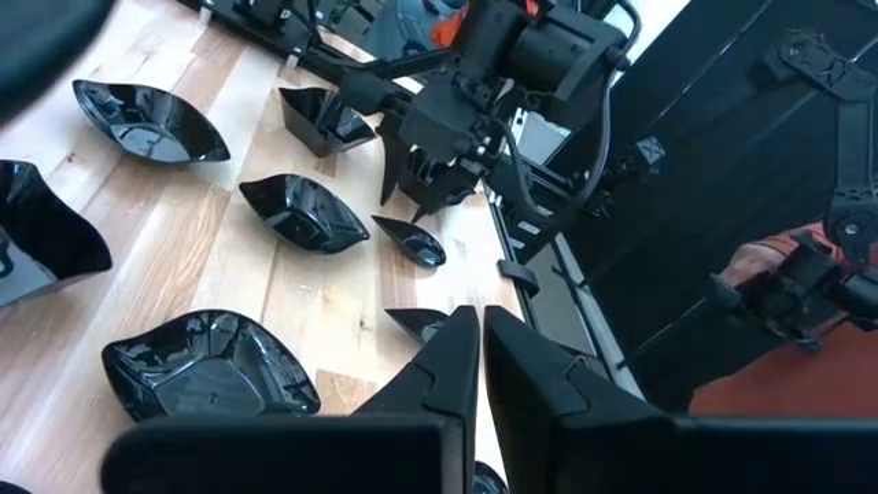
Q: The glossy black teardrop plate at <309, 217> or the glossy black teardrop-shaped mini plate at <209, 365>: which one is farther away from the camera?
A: The glossy black teardrop plate.
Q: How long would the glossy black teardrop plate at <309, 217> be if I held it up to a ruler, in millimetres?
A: around 87 millimetres
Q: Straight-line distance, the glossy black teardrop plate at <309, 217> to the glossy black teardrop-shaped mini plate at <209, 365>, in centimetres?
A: Around 14.9 centimetres.
